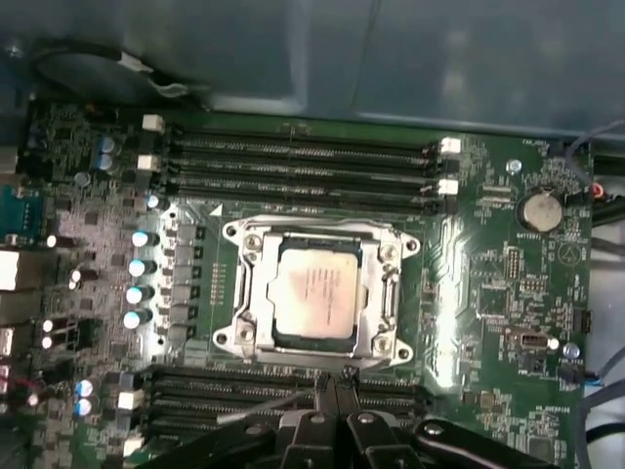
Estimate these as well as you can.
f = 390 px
### When you look at this picture and think about how far things are from the camera, which would you say is nearer, the point at <225, 373> or the point at <65, 52>?
the point at <65, 52>

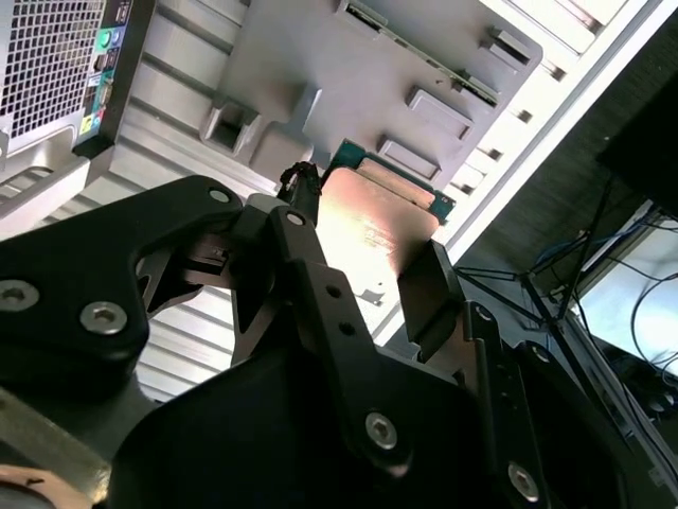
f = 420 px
### When you look at this picture and think about how far things are from the camera, which would you say is nearer, the point at <443, 41> or the point at <96, 248>?
the point at <96, 248>

